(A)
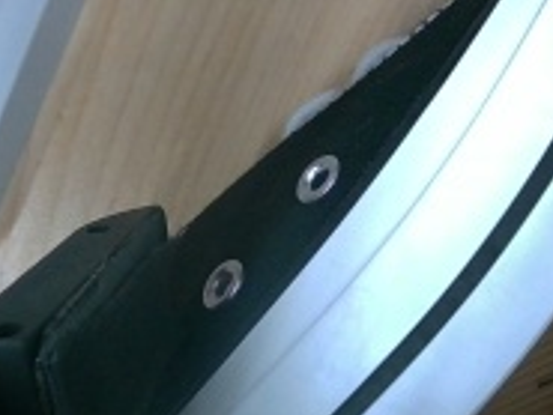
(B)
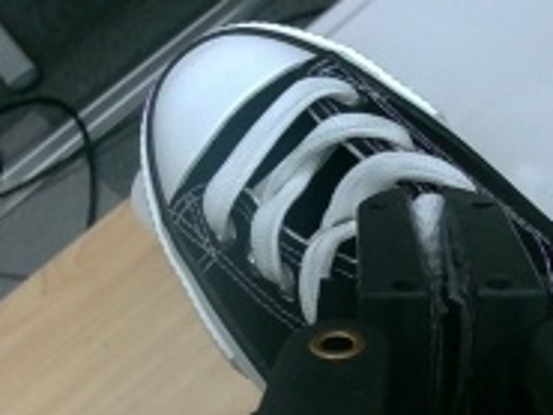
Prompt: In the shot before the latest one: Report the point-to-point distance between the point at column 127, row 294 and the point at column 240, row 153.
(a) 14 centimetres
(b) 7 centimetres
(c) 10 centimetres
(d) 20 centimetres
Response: b

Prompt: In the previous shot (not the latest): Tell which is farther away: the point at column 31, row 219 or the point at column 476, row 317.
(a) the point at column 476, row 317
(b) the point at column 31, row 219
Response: b

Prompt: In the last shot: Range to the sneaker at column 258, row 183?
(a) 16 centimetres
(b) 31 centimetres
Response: a

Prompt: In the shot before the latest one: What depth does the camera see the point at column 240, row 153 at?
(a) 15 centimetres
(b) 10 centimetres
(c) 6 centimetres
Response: a

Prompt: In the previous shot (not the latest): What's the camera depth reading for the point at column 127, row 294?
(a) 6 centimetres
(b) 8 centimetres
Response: b

